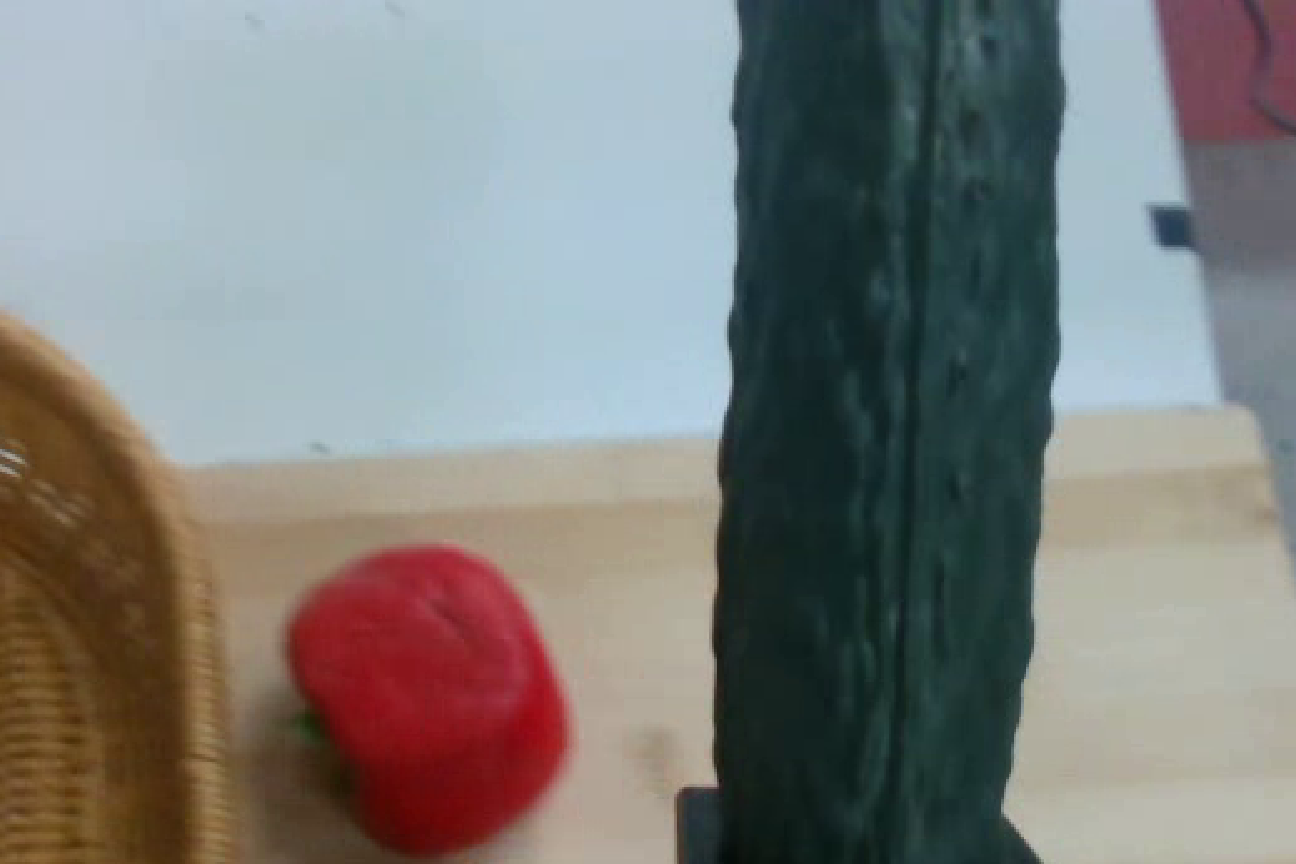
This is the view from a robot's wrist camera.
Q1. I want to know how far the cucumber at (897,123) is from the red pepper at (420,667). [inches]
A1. 10.3 in.

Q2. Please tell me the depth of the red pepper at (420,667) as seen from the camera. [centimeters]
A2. 37.3 cm.

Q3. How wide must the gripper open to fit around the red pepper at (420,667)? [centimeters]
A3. 5.7 cm.

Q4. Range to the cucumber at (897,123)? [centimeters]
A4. 12.8 cm.

